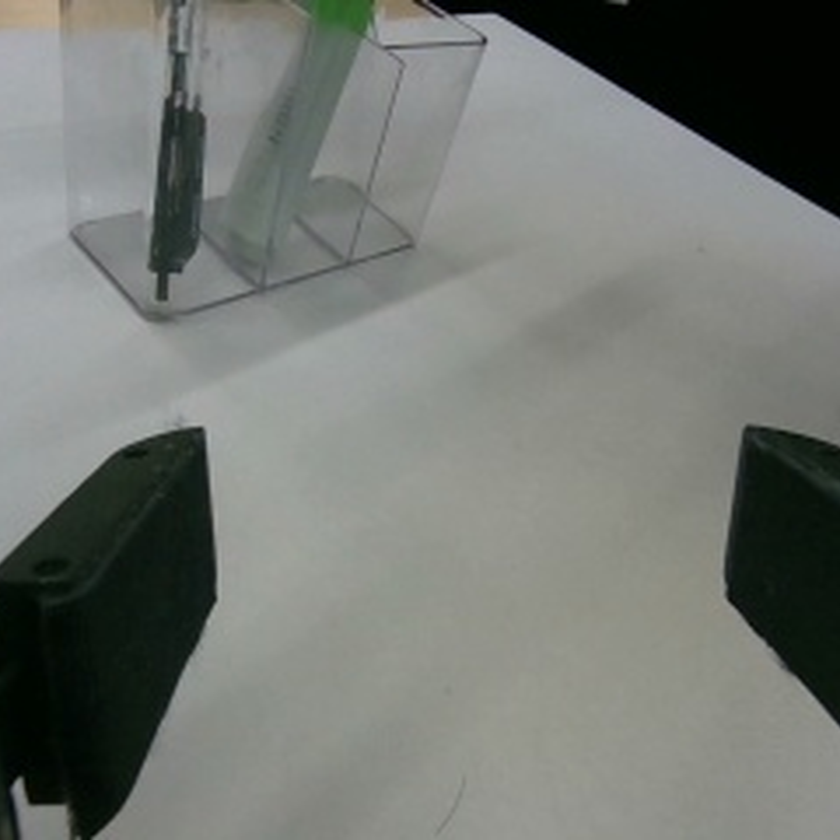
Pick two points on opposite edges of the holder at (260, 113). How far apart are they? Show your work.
Real size ≈ 13.3 cm
Edge pixels: (68, 159), (446, 159)
Size in pixels = 446 - 68 = 378 px
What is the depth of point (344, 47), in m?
0.218
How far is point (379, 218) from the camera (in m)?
0.288
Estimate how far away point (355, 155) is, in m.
0.254
